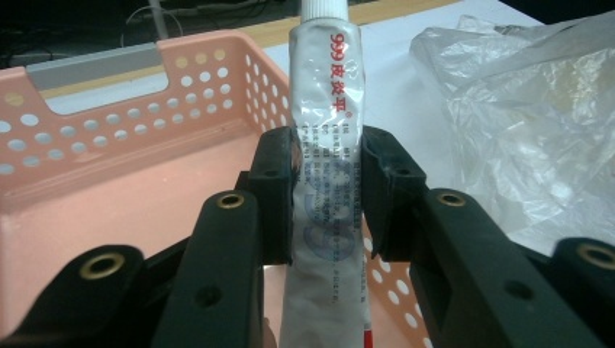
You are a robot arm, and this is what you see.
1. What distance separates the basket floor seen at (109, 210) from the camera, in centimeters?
22.6
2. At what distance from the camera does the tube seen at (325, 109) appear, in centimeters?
8.9
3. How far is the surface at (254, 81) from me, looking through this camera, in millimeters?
249
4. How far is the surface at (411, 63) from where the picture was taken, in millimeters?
394
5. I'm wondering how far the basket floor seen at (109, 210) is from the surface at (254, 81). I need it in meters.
0.144
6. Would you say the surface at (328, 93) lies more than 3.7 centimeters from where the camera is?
yes
